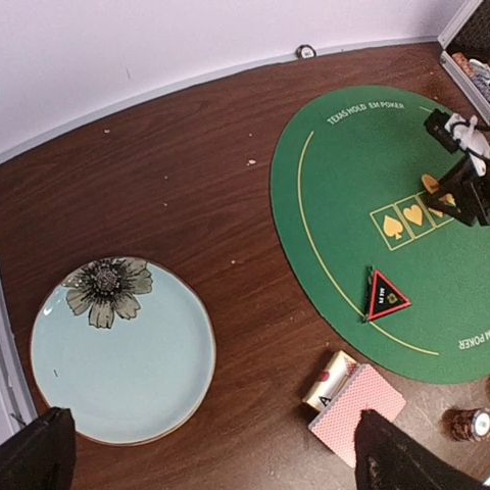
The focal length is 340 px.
Would the pale blue dish at (x=133, y=380) sit on the left once the photo is rotated through 180 degrees?
no

If the camera had to face away from the pale blue dish at (x=133, y=380), which way would it rotate, left or right?
right

